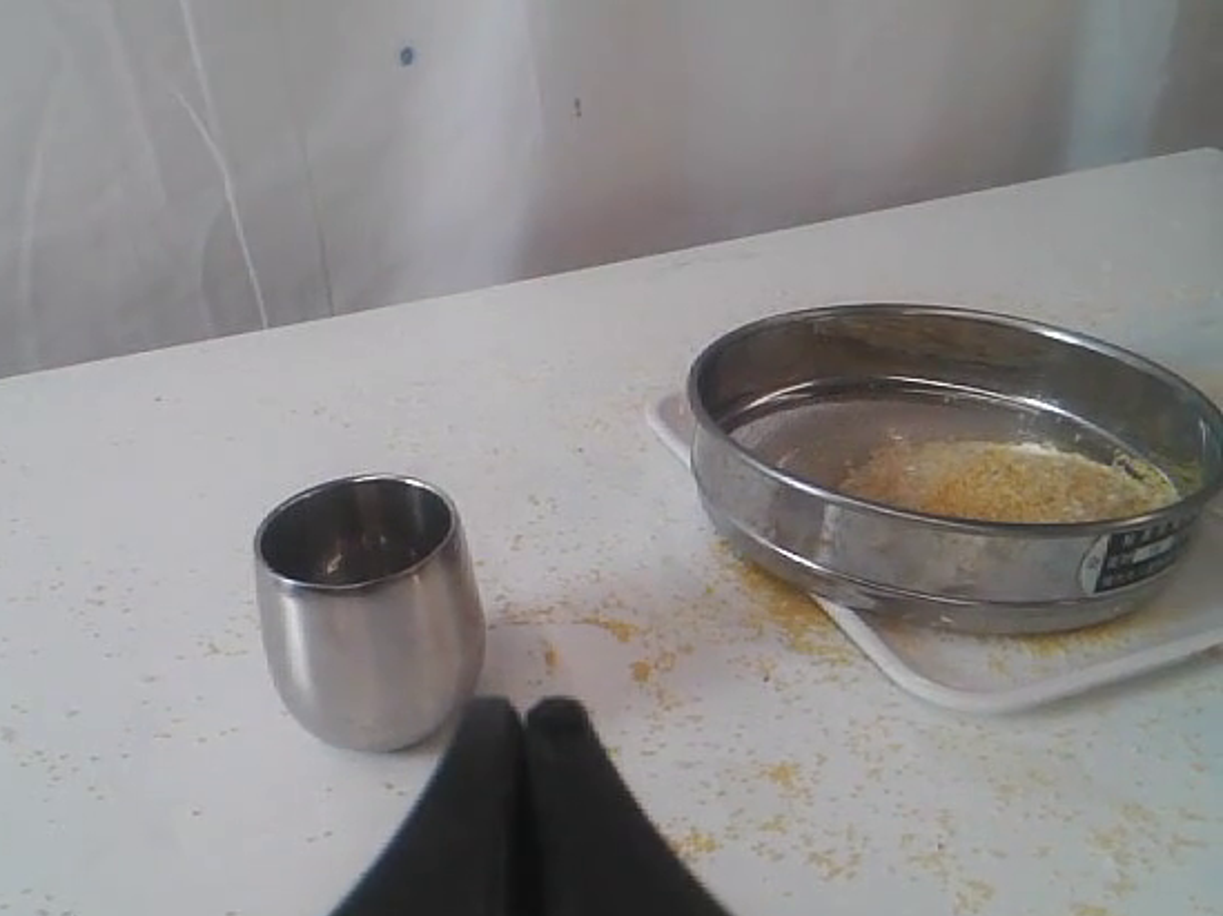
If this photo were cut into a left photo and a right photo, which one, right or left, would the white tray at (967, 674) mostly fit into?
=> Right.
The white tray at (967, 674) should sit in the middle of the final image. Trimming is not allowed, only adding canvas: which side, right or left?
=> Right.
